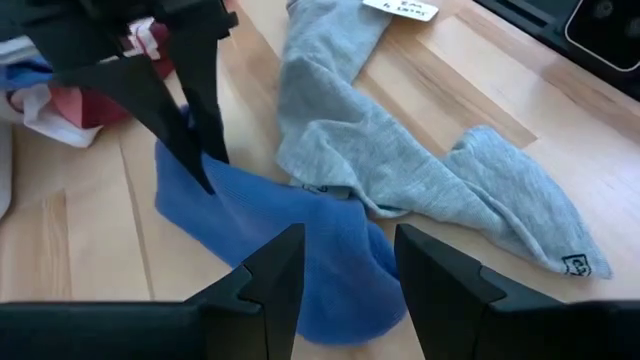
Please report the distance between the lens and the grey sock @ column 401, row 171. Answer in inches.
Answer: Approximately 6.3 in.
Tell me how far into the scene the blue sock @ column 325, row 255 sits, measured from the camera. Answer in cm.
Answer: Its depth is about 13.2 cm.
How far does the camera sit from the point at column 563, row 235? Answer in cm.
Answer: Approximately 13.5 cm.
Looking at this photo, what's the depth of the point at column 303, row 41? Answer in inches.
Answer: Around 7.8 in.
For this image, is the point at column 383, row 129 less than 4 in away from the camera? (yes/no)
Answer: no
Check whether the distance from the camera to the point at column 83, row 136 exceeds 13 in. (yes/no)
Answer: no
